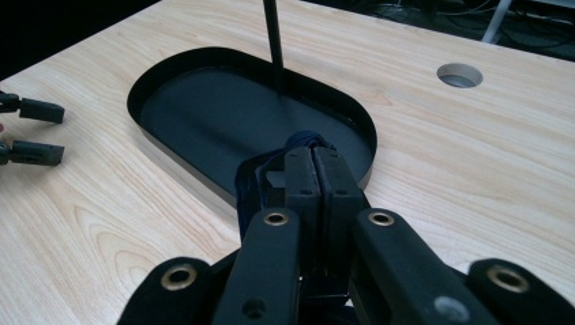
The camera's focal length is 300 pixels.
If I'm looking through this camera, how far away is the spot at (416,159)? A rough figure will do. about 28cm
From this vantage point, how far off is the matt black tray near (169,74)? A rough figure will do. about 39cm
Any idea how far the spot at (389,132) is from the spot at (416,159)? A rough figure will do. about 4cm
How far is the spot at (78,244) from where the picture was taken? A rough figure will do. about 25cm
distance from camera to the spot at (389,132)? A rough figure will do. about 30cm
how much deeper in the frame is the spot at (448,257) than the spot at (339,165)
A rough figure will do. about 12cm
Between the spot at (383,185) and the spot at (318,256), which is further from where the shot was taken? the spot at (383,185)
